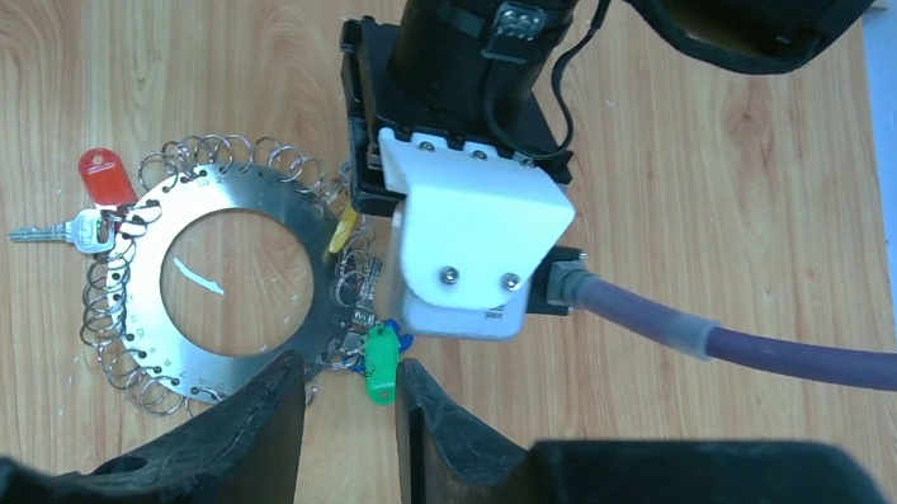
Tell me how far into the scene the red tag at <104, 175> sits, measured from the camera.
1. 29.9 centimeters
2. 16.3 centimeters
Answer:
1
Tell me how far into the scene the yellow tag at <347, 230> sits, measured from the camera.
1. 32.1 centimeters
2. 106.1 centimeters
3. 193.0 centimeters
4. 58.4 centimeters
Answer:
1
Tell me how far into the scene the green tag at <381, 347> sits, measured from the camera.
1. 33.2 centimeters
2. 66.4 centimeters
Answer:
1
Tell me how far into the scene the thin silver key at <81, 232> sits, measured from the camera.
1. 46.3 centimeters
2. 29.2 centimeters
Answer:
2
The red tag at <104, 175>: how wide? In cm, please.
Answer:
2.2 centimeters
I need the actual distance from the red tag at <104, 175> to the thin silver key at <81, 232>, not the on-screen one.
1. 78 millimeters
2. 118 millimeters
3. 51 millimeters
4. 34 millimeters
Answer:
4
